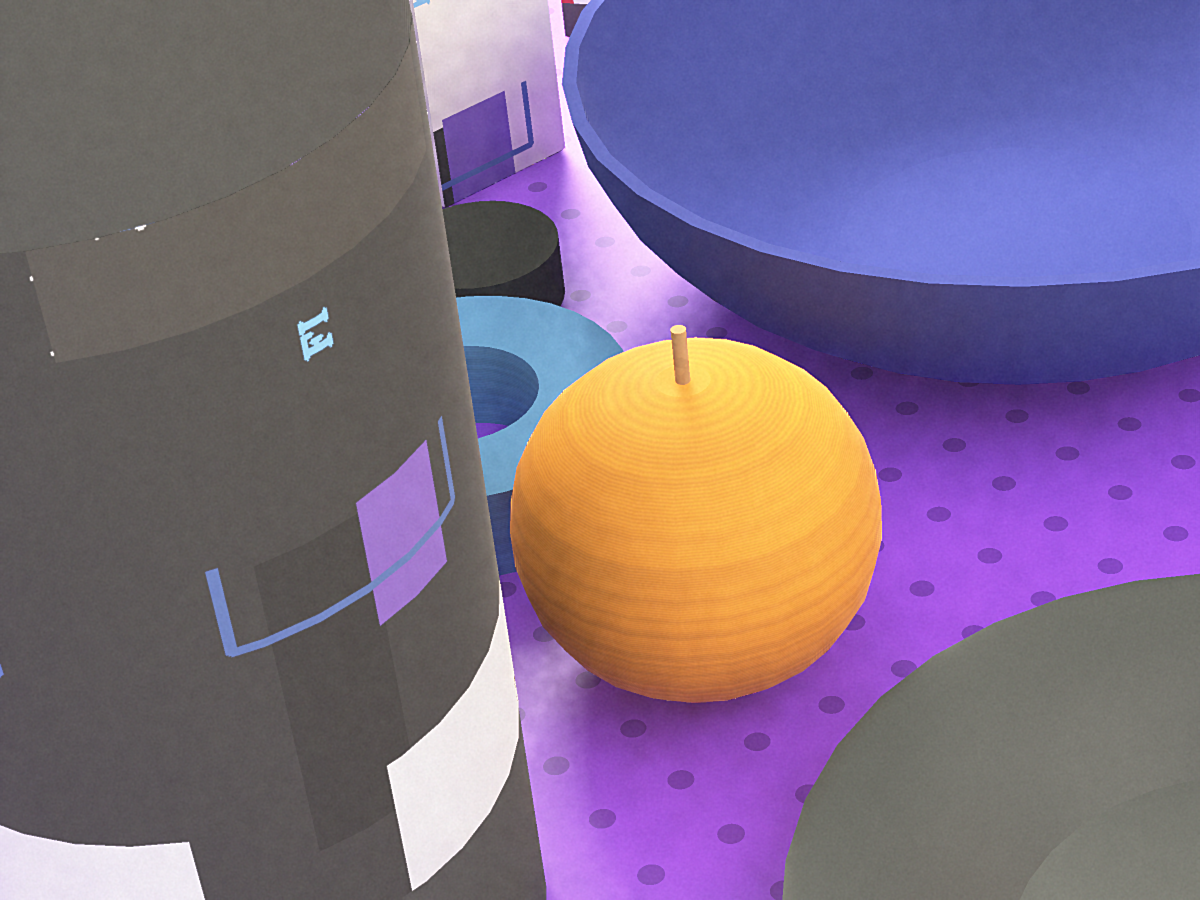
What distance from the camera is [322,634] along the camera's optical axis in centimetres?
30.7

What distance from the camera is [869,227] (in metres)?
0.534

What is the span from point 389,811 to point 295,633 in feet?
0.122

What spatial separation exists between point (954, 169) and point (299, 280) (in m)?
0.296

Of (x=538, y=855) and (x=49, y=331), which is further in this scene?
(x=538, y=855)

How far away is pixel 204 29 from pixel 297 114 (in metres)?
0.017

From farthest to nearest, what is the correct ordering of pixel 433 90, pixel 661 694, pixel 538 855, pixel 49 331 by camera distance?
1. pixel 433 90
2. pixel 661 694
3. pixel 538 855
4. pixel 49 331

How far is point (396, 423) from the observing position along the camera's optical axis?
0.996ft

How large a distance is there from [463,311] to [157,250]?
0.748 ft

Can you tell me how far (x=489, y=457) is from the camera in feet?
1.490

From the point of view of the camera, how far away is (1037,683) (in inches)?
15.68

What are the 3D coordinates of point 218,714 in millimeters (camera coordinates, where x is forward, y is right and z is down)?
(306, -48, 33)

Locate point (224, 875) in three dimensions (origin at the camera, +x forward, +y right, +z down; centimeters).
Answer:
(32.2, -5.0, 5.6)

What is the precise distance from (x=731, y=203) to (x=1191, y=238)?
0.098m

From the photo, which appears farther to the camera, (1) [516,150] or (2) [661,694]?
(1) [516,150]

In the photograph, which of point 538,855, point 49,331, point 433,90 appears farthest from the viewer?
point 433,90

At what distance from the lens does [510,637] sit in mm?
442

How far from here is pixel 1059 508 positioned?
45.7cm

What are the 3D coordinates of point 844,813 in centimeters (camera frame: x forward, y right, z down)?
(37.5, 3.8, 5.6)

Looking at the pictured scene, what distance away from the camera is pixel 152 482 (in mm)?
284

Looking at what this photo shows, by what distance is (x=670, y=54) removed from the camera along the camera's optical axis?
0.547 meters

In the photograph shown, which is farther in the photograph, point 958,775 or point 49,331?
point 958,775

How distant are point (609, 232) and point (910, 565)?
0.444 ft
